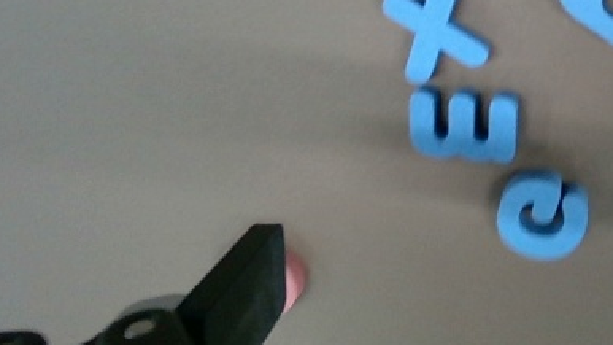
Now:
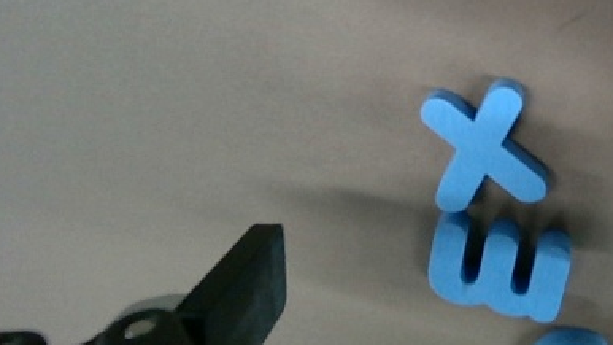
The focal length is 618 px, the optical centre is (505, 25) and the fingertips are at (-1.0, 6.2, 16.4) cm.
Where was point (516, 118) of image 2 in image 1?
[455, 2]
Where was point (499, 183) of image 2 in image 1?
[451, 54]
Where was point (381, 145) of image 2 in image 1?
[357, 37]
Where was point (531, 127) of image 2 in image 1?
[468, 7]
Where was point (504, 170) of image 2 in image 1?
[453, 44]
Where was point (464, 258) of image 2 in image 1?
[435, 120]
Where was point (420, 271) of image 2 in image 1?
[403, 135]
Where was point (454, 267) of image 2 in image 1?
[429, 128]
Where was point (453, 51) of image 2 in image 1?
out of view
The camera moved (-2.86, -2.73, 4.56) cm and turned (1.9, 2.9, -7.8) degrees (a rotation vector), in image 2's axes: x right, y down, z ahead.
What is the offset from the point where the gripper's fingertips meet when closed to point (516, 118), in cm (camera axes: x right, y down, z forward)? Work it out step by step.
Match in image 1: (455, 2)
Lens distortion: small
With the camera's turn undone = (455, 2) rotated by (-1.9, -2.9, 7.8) degrees = (426, 14)
Disparity in y = 14 - 118 = -104 px
Pixels from centre = 14 - 25 = -11 px
Depth = (focal length * move down - pixels from centre * move ahead) / disparity = (618 * (-2.73) - (-11) * 4.56) / (-104) = (-1687.14 - (-50.16)) / (-104) = -1636.98 / (-104) = 15.7 cm
Right of the camera = (x - centre x) * depth / focal length = (516 - 505) * 15.7 / 618 = 0.3 cm
Down from the camera = (y - centre y) * depth / focal length = (118 - 25) * 15.7 / 618 = 2.4 cm
From the fingertips = (right, down, depth) - fingertips = (0.3, 2.4, 15.7) - (-1.0, 6.2, 16.4) = (1.3, -3.8, -0.7) cm
Would the fingertips close on that exact spot? no
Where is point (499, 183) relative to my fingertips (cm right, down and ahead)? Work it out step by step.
Match in image 1: (451, 54)
Lens distortion: small
With the camera's turn undone = (451, 54) rotated by (-1.9, -2.9, 7.8) degrees = (414, 65)
Disparity in y = 65 - 183 = -118 px
Pixels from centre = 65 - 25 = 40 px
Depth = (focal length * move down - pixels from centre * move ahead) / disparity = (618 * (-2.73) - 40 * 4.56) / (-118) = (-1687.14 - 182.4) / (-118) = -1869.54 / (-118) = 15.8 cm
Right of the camera = (x - centre x) * depth / focal length = (499 - 505) * 15.8 / 618 = -0.2 cm
Down from the camera = (y - centre y) * depth / focal length = (183 - 25) * 15.8 / 618 = 4.0 cm
From the fingertips = (right, down, depth) - fingertips = (-0.2, 4.0, 15.8) - (-1.0, 6.2, 16.4) = (0.8, -2.2, -0.6) cm
Would the fingertips close on that exact spot? no
